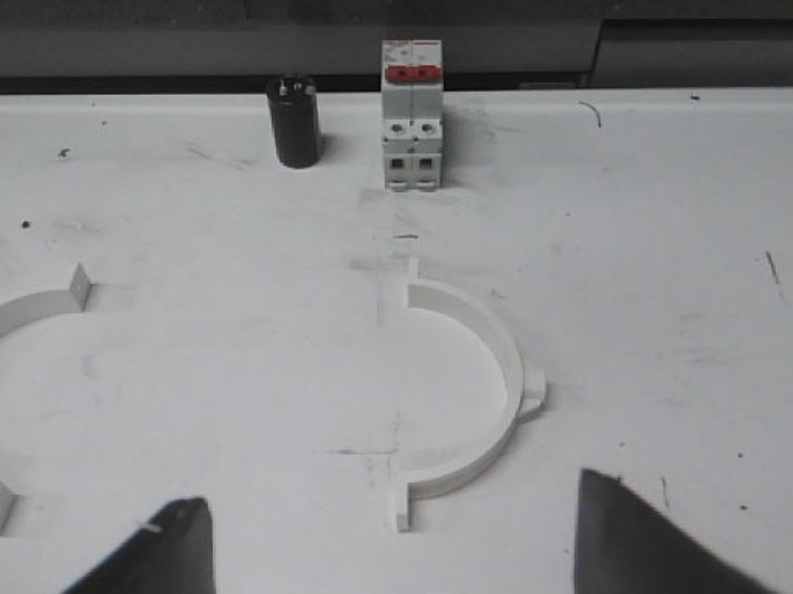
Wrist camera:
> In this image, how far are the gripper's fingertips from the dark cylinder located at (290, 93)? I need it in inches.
Around 15.3 in
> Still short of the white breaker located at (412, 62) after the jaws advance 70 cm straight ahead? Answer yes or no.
No
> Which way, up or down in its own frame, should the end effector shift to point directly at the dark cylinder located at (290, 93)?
Up
